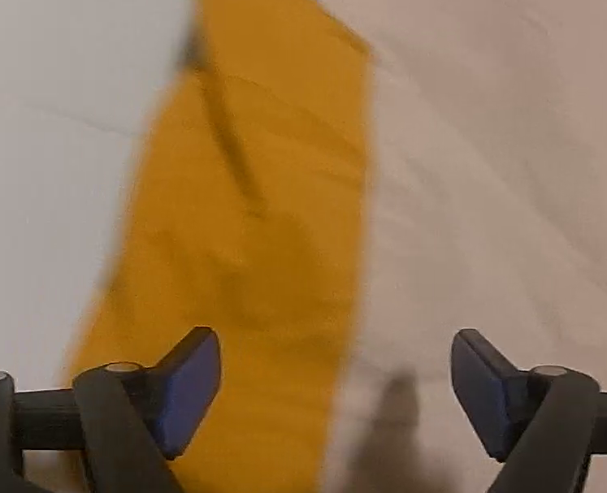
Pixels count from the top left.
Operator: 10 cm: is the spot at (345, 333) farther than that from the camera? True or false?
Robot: True.
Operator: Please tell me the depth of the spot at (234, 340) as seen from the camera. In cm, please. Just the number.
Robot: 19.3
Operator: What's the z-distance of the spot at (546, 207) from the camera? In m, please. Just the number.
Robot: 0.246
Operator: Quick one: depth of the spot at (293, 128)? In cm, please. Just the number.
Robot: 22.5
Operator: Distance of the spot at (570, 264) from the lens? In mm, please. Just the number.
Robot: 238
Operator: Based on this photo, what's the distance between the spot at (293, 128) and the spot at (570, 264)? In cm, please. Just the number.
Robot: 13.0
